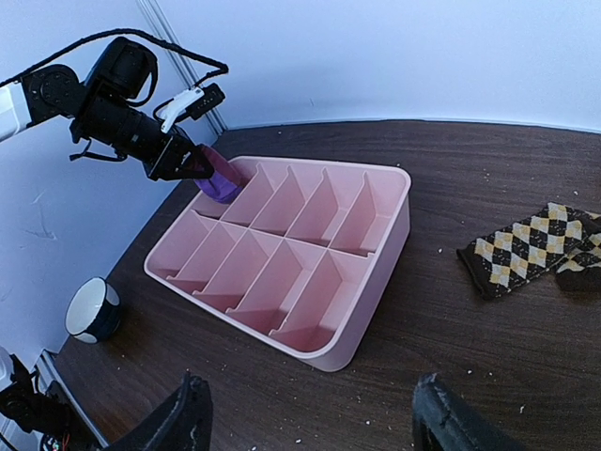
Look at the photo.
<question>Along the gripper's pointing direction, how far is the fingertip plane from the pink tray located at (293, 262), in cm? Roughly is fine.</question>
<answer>28</answer>
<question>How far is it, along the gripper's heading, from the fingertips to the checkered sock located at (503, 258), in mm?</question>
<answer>210</answer>
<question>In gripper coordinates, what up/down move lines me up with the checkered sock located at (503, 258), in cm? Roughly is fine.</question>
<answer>8 down</answer>
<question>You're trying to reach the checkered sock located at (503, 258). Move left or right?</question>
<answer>right</answer>
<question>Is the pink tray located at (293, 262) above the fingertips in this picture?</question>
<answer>yes</answer>
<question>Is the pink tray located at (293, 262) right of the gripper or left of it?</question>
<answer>left</answer>
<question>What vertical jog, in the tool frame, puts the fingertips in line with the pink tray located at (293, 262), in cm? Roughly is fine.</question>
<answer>11 down</answer>
